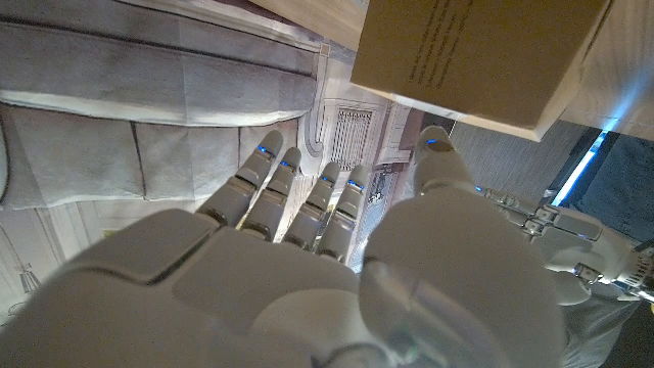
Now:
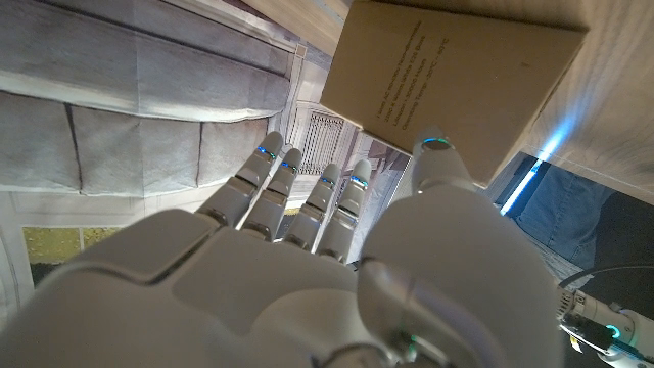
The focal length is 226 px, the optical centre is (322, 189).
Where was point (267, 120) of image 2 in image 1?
[297, 120]
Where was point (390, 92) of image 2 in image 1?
[421, 54]
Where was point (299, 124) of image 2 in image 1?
[328, 121]
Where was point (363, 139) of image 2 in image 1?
[392, 130]
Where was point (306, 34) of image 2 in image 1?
[328, 31]
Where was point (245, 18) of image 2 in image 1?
[272, 26]
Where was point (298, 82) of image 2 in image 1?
[324, 80]
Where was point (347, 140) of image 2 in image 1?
[376, 134]
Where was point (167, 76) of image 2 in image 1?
[208, 87]
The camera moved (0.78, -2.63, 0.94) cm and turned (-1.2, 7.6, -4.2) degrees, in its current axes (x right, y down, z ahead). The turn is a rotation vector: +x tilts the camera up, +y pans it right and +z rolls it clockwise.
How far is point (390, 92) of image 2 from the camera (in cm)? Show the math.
Match in image 1: (421, 54)
Lens distortion: small, but non-square pixels can throw off triangulation
Estimated depth: about 17.3 cm
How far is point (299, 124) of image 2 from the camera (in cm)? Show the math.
Match in image 1: (328, 121)
Lens distortion: small
With the camera's turn undone = (328, 121) rotated by (1.2, -7.6, 4.2) degrees = (303, 115)
Shift in y = 115 - 124 = -9 px, too small to triangulate
Estimated depth: about 64.6 cm
